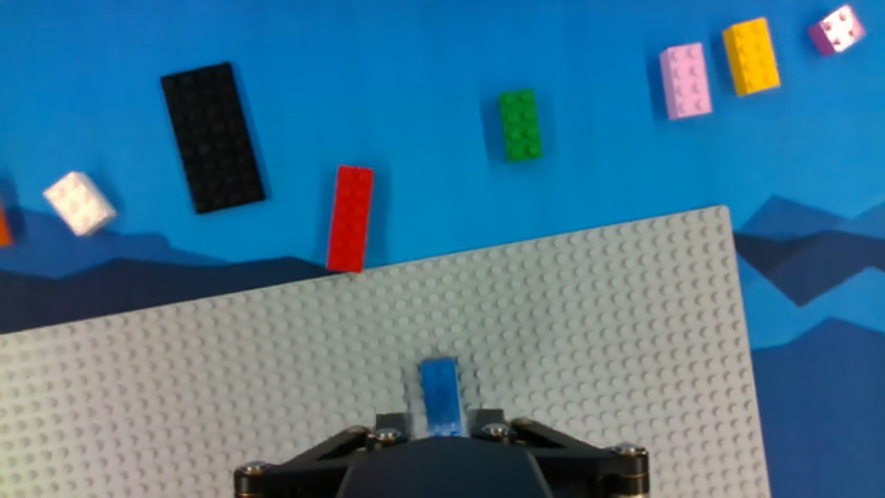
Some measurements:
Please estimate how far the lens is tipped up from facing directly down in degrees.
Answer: 4 deg.
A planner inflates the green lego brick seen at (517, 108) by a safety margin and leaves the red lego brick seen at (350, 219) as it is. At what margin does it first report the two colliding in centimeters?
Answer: 6.2 cm.
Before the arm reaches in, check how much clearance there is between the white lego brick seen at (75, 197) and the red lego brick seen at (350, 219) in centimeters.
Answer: 9.7 cm.
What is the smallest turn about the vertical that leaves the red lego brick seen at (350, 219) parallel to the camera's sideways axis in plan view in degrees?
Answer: 83 deg.
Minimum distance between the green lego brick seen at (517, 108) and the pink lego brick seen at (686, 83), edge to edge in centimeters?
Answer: 6.1 cm.
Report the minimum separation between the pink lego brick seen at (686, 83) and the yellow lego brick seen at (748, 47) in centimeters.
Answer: 1.4 cm.
